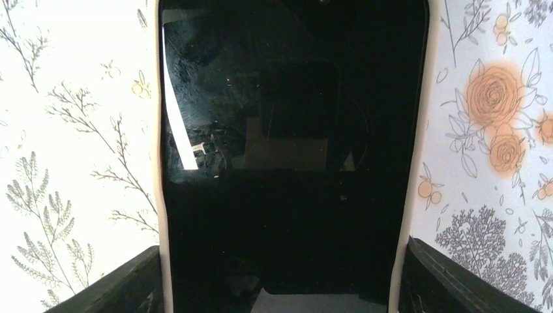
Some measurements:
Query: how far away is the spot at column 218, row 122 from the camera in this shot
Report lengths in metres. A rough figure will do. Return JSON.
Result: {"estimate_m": 0.08}
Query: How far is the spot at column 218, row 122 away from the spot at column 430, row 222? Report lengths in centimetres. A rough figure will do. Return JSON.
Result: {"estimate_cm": 17}
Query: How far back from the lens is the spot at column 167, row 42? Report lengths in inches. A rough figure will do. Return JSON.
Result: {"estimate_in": 3}
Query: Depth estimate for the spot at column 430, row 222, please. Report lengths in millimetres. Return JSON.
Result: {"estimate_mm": 191}
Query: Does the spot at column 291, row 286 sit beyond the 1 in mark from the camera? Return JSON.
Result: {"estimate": true}
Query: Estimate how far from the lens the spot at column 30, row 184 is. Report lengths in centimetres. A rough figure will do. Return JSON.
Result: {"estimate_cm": 14}
